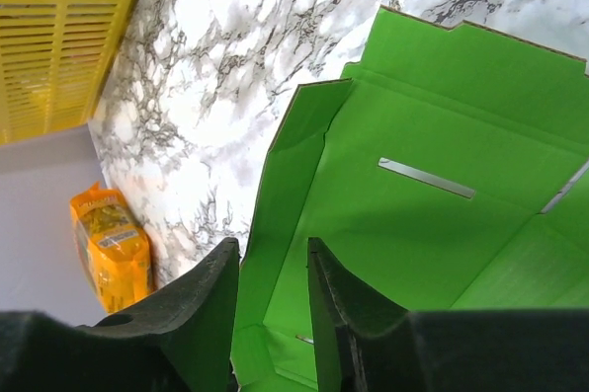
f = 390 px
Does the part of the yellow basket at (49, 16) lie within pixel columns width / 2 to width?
no

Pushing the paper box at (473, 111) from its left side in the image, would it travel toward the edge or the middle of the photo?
the edge

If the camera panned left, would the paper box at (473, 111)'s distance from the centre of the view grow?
yes

